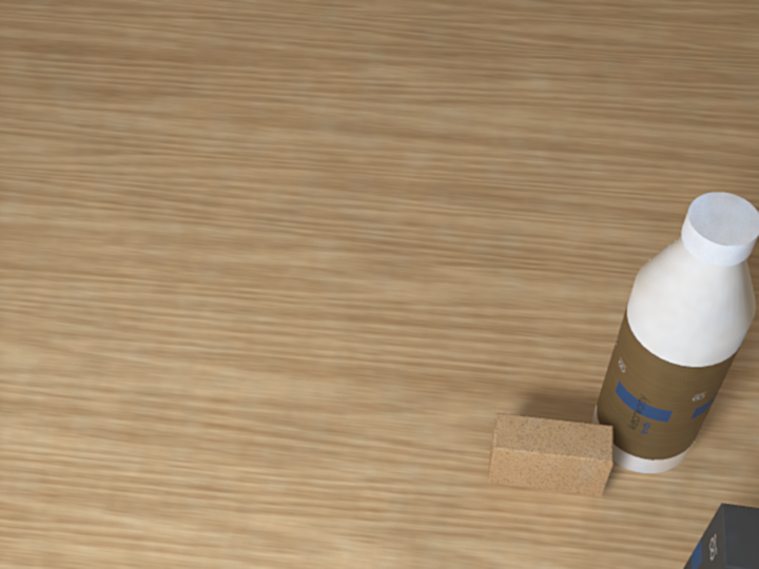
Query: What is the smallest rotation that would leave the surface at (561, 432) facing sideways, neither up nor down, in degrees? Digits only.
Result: 90
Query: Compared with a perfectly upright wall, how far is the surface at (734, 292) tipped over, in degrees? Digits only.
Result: 22
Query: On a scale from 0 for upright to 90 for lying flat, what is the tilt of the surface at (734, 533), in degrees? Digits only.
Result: 90
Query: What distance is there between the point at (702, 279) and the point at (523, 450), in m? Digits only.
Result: 0.133
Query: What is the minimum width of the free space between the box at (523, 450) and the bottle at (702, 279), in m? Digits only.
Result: 0.005
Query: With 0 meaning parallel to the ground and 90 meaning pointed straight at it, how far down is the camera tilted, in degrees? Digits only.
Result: 53
